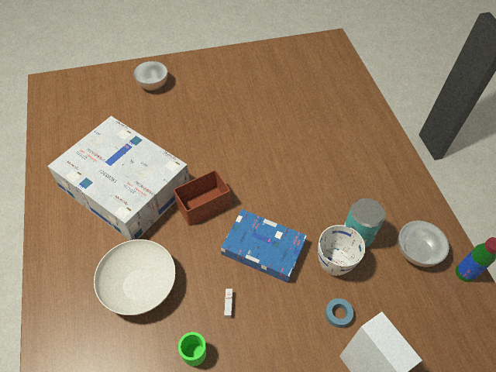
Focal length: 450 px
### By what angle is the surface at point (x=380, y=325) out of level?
About 0°.

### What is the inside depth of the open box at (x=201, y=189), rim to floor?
About 0.064 meters.

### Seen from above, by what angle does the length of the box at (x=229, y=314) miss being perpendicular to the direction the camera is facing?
About 88°.

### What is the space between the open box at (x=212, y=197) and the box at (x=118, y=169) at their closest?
About 0.008 meters.

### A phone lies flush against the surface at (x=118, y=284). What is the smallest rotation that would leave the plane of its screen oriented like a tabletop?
About 31°.

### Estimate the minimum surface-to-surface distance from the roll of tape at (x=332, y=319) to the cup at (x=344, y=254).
About 0.051 meters.

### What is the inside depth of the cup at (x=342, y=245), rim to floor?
About 0.079 meters.

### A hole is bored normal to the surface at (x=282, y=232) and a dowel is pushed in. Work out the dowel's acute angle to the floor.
About 90°.

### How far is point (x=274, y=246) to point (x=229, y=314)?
About 0.176 meters.

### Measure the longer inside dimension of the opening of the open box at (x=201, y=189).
About 0.108 meters.

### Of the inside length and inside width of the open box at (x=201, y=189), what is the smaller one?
About 0.066 meters.

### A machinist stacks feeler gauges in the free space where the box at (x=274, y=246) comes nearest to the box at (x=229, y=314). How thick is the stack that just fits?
About 0.069 meters.

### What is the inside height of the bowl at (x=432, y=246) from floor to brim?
About 0.039 meters.

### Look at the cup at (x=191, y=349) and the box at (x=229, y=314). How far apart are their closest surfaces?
About 0.068 meters.

